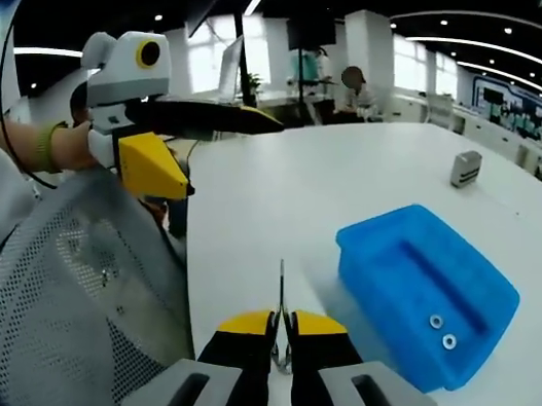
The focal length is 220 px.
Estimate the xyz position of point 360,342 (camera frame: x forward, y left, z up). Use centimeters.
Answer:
(14.1, -7.3, -11.6)

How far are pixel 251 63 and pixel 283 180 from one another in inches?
167.18

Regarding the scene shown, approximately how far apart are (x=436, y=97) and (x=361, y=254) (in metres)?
3.078

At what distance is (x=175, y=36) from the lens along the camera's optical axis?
9.687 ft

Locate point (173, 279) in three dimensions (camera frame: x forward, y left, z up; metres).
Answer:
(0.214, 0.109, -0.084)

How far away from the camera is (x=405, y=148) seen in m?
0.524

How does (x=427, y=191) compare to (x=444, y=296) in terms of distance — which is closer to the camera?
(x=444, y=296)

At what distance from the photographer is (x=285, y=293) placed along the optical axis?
0.640 ft

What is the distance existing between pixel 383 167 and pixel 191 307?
43.6cm

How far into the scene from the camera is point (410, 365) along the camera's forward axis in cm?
10.0

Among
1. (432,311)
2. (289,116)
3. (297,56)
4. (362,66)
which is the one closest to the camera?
(432,311)

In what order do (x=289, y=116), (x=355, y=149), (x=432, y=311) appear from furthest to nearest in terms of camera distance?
(x=289, y=116), (x=355, y=149), (x=432, y=311)

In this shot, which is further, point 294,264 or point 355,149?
point 355,149

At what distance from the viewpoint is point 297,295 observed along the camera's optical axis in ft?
0.631

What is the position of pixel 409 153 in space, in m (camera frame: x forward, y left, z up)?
(0.489, -0.372, 0.135)

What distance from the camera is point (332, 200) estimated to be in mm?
324

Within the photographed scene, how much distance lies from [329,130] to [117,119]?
27.25 inches

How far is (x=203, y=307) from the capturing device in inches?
7.31

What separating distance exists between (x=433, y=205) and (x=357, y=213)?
148 mm

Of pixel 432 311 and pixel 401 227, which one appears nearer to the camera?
pixel 432 311

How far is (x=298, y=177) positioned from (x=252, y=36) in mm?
4414

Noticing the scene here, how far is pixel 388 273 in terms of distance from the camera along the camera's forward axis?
0.193 metres

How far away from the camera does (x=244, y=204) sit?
0.339m
